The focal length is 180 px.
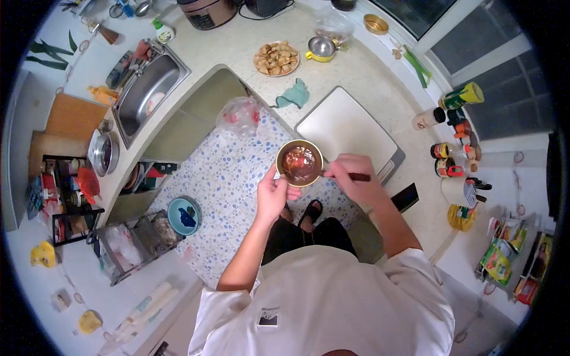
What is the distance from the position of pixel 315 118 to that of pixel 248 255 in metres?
0.549

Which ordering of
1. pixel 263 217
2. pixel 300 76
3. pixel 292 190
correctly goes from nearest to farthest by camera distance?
pixel 263 217
pixel 292 190
pixel 300 76

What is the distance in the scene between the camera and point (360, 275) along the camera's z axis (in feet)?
1.088

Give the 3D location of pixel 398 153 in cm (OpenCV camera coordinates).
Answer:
(51.6, -8.9, 67.6)

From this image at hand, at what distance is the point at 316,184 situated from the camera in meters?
1.497

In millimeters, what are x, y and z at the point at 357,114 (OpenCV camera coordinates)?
(318, -245, 681)

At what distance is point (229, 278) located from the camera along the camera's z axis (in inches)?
14.93

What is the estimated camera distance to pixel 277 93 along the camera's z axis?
70.0 cm

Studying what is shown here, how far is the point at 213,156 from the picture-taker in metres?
1.497

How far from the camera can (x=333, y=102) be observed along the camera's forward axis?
687 mm

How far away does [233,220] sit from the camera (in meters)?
1.487

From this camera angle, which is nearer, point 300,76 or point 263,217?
point 263,217

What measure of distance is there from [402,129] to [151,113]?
47.86 inches

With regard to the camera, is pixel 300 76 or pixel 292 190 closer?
pixel 292 190

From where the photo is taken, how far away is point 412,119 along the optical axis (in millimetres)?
653

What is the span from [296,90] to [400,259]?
2.180 feet

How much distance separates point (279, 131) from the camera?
1.466 meters

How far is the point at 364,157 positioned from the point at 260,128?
1.291 m

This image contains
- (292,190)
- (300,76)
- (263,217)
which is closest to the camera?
(263,217)

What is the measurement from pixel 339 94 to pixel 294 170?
43.4cm

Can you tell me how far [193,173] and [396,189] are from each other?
5.085 ft

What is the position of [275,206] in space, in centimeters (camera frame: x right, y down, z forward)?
(-1.0, 7.3, 41.1)
